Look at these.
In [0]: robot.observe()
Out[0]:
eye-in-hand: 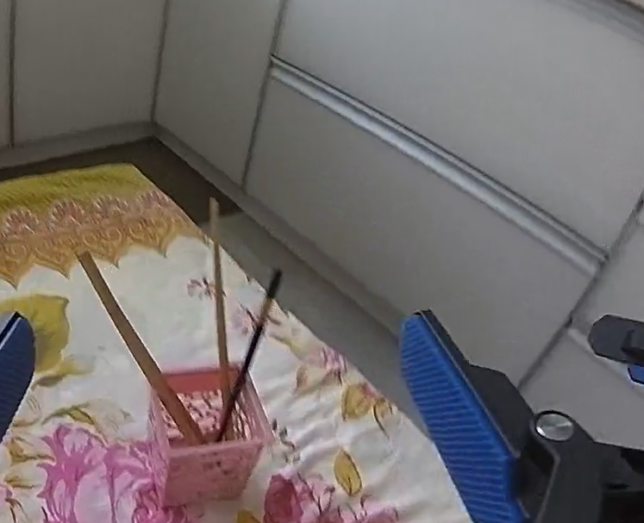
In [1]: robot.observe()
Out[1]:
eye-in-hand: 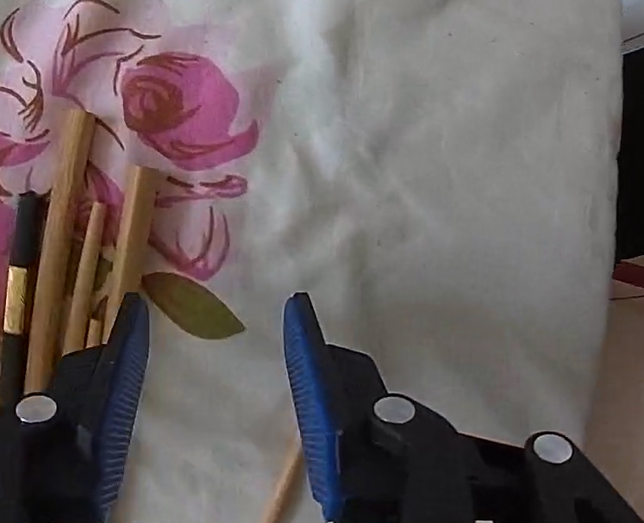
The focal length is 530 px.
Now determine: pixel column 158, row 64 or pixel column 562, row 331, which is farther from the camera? pixel column 562, row 331
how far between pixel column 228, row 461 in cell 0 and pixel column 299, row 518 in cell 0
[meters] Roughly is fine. 0.10
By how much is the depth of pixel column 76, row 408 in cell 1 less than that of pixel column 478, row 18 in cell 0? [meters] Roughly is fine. 0.64
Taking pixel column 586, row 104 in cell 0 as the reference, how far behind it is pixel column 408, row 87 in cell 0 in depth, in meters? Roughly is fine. 0.18
